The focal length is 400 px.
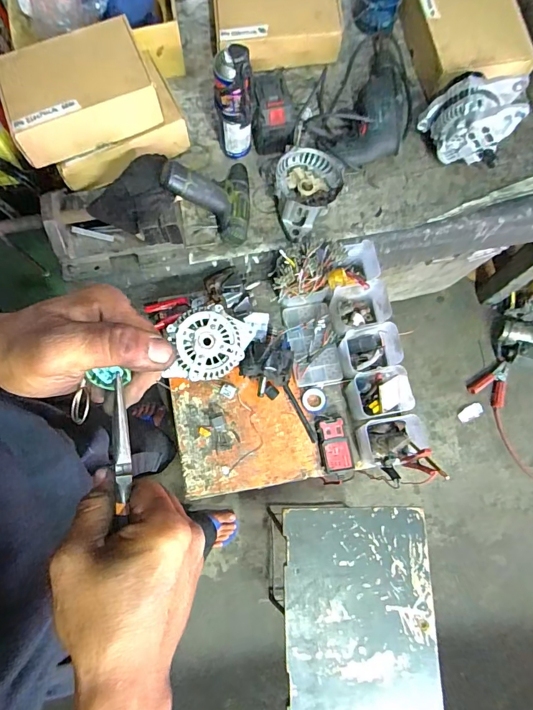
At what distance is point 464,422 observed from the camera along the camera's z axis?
1.382m

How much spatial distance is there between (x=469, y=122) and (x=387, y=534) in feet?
2.687

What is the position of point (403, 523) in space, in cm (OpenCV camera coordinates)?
(26.7, 33.3, 77.4)

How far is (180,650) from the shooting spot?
1.166 meters

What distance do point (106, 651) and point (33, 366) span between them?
150 mm

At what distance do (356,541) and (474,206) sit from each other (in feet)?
2.457

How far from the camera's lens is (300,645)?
2.322 ft

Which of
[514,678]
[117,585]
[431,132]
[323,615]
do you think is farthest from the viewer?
[514,678]

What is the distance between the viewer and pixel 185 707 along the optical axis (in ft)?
3.664

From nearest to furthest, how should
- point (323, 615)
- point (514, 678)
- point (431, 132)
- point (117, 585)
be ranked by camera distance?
point (117, 585), point (323, 615), point (431, 132), point (514, 678)

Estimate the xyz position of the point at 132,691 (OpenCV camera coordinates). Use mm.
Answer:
(-67, 169, 186)

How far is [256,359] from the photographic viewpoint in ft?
2.521

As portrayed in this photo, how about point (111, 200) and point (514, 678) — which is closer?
point (111, 200)

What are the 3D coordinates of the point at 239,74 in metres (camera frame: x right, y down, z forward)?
(-0.048, -0.472, 0.709)

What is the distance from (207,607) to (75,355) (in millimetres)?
1252

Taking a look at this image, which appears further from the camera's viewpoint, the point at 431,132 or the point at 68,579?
the point at 431,132

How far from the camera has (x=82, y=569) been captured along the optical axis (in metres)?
0.199

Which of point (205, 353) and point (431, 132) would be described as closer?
point (205, 353)

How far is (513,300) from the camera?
142.0cm

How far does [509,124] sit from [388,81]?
26.0 centimetres

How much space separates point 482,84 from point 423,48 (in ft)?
0.740

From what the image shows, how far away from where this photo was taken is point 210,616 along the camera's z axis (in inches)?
46.95

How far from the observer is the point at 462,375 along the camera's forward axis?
4.700 ft
